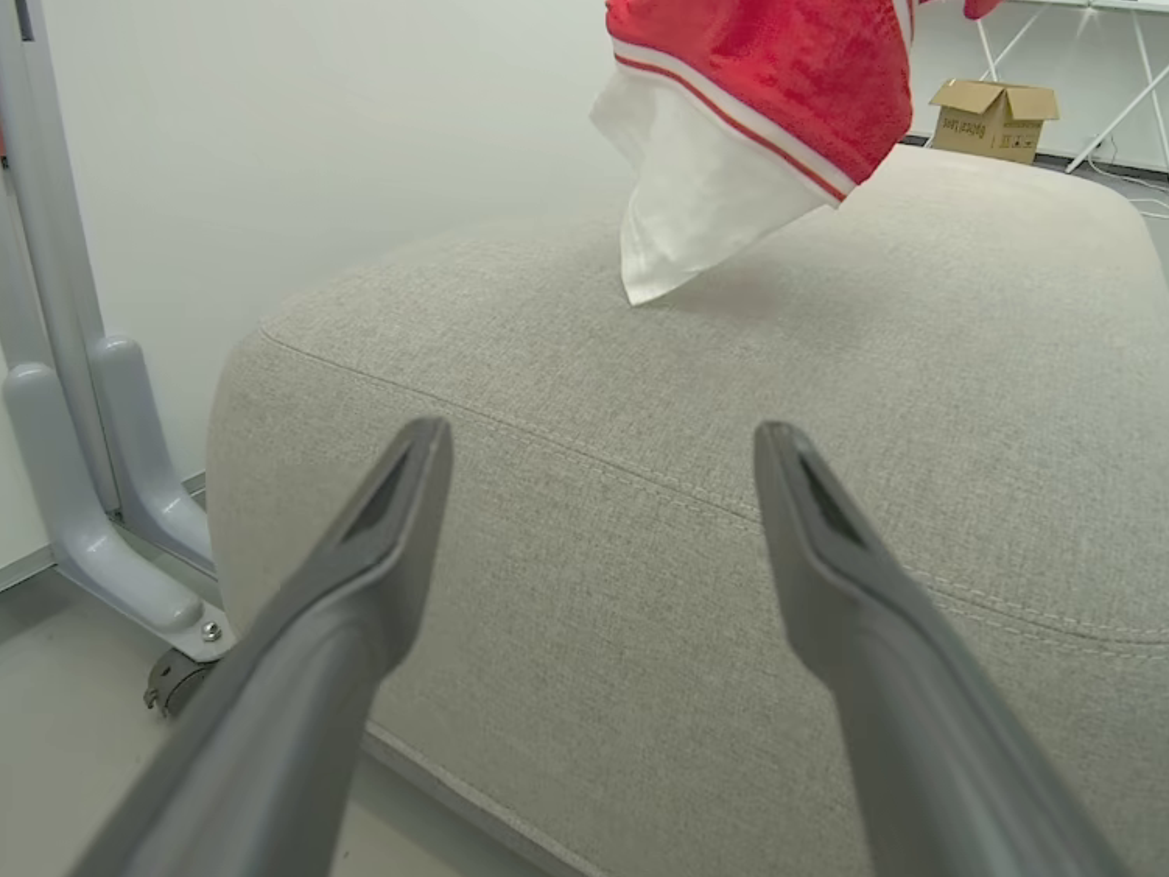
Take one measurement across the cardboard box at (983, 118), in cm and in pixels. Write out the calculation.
True size: about 35.0 cm
Edge pixels: (941, 113), (1041, 126)
Size in pixels = sqrt((1041 - 941)^2 + (126 - 113)^2) = 101 px
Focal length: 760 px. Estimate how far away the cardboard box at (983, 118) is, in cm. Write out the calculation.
Distance from the camera = focal length * true size / size in pixels = 760 * 35.0 / 101 = 263.4 cm
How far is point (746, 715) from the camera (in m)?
0.29
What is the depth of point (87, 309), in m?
0.60
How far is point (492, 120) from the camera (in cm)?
96.0
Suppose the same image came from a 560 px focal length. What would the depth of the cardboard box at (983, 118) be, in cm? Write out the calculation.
Distance from the camera = focal length * true size / size in pixels = 560 * 35.0 / 101 = 194.1 cm
